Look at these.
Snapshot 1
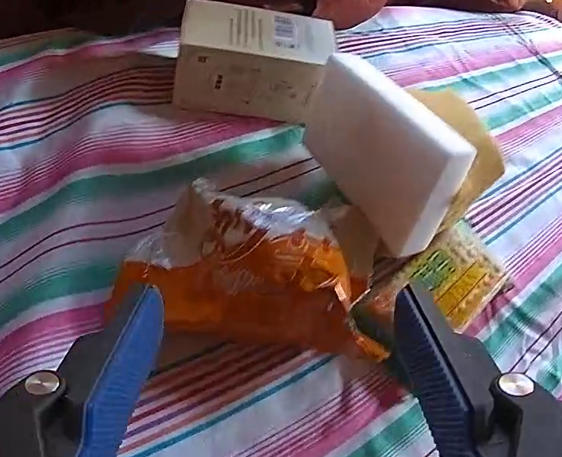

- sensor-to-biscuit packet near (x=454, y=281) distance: 246 mm.
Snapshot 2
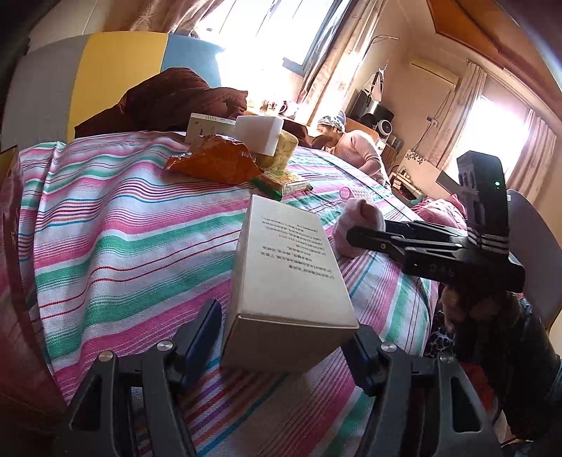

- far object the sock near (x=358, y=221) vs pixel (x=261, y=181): Pixel (x=261, y=181).
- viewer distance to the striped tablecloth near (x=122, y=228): 128 mm.
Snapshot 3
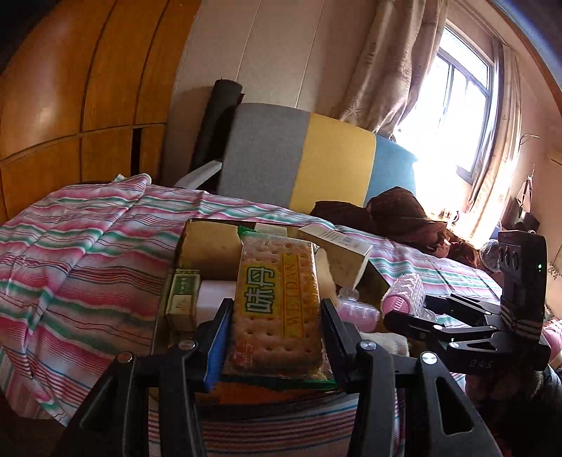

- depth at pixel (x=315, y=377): 93 mm.
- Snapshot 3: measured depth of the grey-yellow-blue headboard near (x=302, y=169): 1007 mm.
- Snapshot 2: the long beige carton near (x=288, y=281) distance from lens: 89 mm.
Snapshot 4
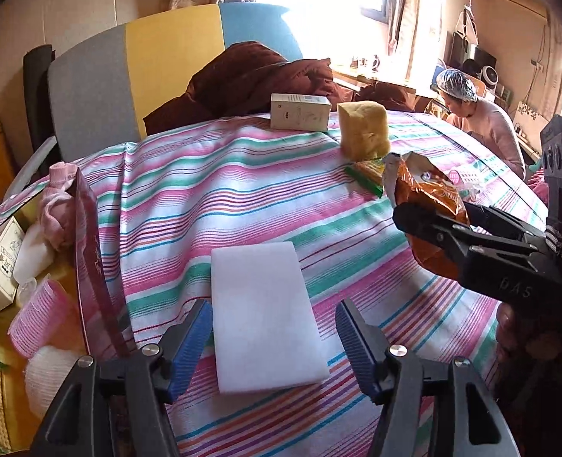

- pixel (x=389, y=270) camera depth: 182 mm.
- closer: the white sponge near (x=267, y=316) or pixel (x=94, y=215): The white sponge near (x=267, y=316).
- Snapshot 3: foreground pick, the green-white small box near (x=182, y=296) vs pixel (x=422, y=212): The green-white small box near (x=182, y=296).
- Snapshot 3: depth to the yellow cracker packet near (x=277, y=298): 110 mm.
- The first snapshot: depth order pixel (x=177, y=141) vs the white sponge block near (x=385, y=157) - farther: Pixel (x=177, y=141).
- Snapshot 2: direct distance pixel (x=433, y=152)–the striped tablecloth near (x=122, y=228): 3175 mm.
